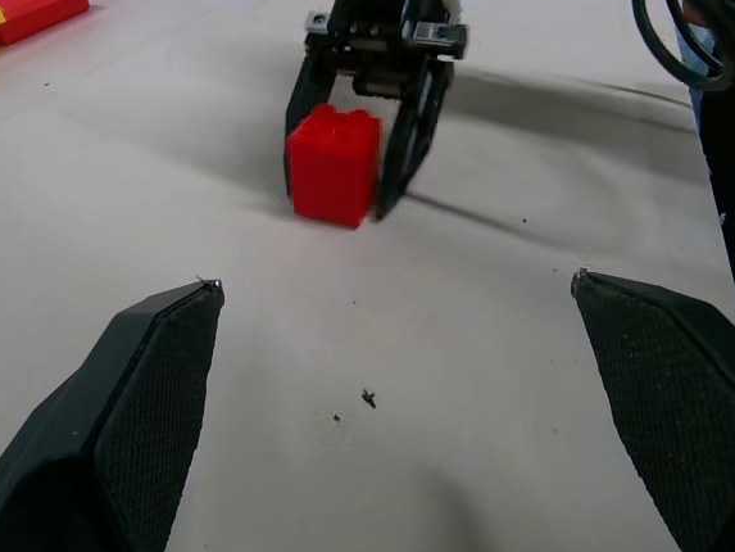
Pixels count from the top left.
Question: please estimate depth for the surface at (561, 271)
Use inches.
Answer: Looks like 8.2 in.

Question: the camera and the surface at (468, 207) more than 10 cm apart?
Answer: yep

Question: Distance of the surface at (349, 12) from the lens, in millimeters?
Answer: The depth is 218 mm.

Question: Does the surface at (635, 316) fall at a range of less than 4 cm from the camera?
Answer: nope

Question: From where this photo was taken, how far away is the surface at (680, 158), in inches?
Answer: Looks like 10.9 in.

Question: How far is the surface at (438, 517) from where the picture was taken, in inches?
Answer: 5.4 in from the camera.

